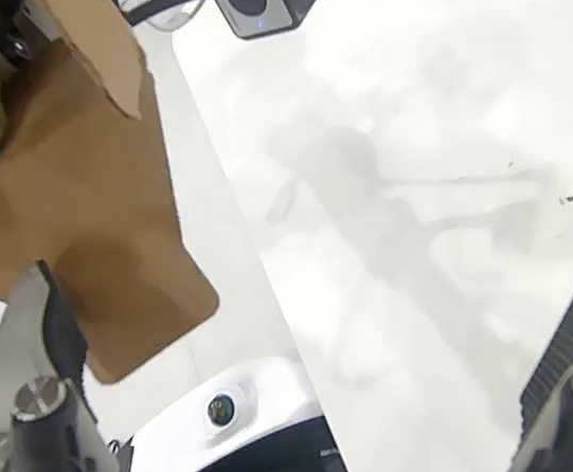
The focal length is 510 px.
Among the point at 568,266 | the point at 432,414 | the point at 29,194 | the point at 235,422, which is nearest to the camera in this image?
the point at 29,194

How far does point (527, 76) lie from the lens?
0.319 meters

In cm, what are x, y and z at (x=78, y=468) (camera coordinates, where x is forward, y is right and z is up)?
(7.3, -2.9, -3.4)

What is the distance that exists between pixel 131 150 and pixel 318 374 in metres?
0.279

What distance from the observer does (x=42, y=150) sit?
119 millimetres

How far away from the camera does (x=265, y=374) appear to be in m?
0.799

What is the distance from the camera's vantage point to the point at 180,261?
0.114 meters

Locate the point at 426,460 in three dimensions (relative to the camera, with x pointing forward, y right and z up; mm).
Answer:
(298, 88, -135)

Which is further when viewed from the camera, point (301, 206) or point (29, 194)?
point (301, 206)

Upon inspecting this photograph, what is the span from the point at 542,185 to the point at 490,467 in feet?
0.541

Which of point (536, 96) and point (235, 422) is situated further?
point (235, 422)

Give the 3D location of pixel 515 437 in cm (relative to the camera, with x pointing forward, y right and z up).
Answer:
(27.2, 13.0, -11.1)

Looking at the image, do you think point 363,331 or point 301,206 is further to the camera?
point 301,206

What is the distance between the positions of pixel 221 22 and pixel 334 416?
42.0 cm

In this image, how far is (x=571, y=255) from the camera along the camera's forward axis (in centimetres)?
27.7

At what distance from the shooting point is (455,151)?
1.107ft

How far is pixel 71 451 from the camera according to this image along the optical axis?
0.075m

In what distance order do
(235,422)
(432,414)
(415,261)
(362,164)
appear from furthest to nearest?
(235,422) → (362,164) → (415,261) → (432,414)

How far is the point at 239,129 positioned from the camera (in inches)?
18.94

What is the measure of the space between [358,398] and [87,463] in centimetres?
28.3

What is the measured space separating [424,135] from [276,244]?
0.143m

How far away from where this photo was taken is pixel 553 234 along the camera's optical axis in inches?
11.25

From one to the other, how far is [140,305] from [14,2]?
10.5 cm
